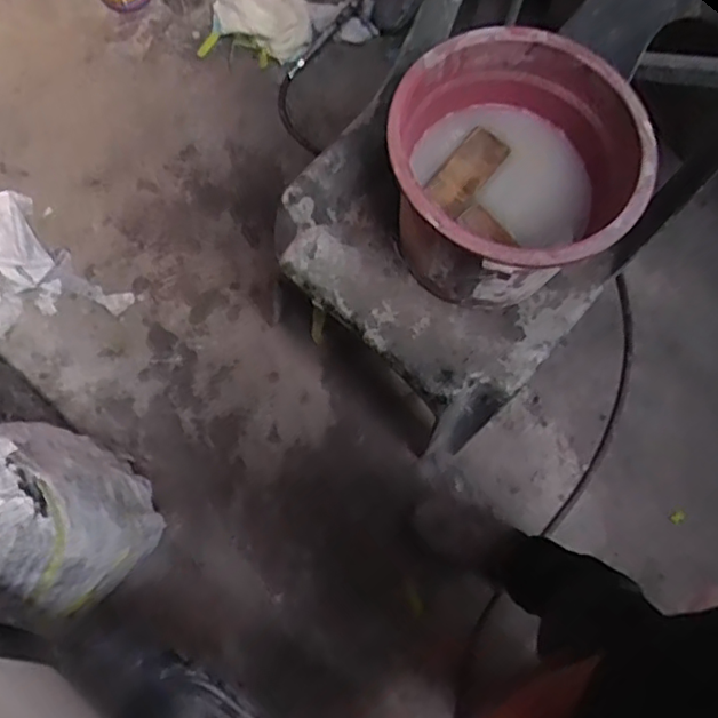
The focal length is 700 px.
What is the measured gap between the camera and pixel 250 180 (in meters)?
1.403

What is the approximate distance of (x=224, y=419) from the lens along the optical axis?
131.5cm

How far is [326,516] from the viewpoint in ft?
4.229

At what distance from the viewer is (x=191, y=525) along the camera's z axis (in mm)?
1263

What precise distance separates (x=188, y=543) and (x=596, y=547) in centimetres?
78.5

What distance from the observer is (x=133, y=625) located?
1211mm

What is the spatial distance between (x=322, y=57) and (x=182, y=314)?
61.4 centimetres

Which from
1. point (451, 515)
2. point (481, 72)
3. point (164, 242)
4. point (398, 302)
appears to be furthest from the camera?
point (164, 242)

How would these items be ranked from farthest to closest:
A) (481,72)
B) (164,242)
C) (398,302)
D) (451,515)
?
1. (164,242)
2. (451,515)
3. (398,302)
4. (481,72)

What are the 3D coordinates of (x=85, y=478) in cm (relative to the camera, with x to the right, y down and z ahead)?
(-35.0, 15.3, 89.7)

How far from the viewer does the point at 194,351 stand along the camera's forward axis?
1335 mm

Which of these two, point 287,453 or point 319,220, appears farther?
point 287,453

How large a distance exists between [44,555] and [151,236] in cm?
79.2

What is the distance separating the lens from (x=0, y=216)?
1294 millimetres

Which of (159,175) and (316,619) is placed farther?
(159,175)

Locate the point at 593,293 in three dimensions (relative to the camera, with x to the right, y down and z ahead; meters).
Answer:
(0.307, -0.086, 0.917)

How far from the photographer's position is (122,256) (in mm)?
1379

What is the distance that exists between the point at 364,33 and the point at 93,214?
672mm

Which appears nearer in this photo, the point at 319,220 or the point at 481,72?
the point at 481,72

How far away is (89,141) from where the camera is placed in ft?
4.634

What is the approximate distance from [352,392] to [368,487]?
0.576 ft

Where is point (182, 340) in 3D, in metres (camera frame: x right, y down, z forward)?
(-0.337, -0.036, 1.337)

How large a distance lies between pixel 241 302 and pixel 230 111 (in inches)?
15.90
